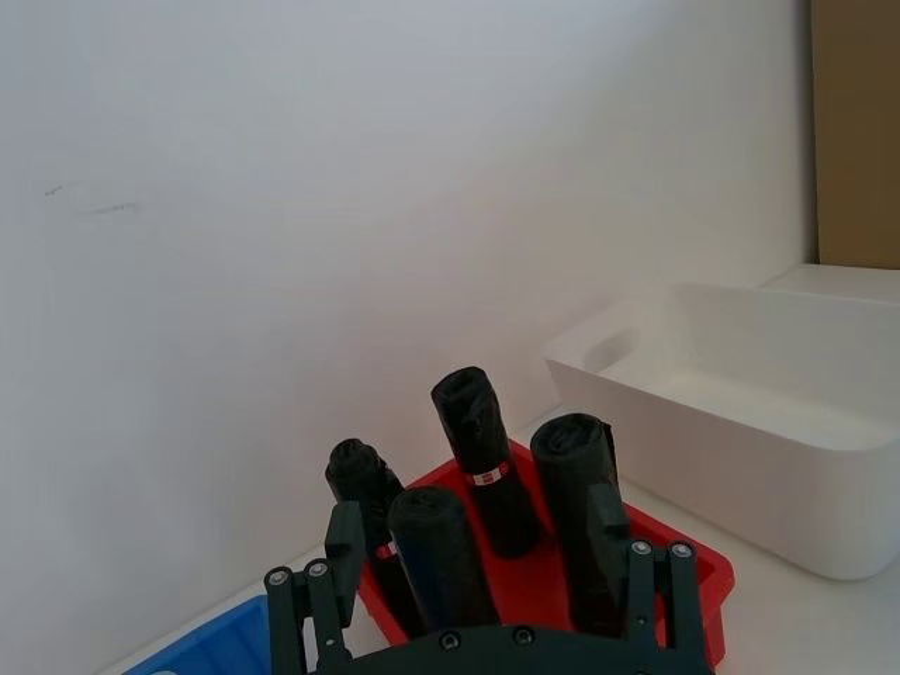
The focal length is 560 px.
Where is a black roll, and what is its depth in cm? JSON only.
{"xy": [464, 397], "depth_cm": 39.5}
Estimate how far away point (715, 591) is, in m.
0.299
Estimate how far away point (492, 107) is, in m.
0.549
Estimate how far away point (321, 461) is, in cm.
52.9
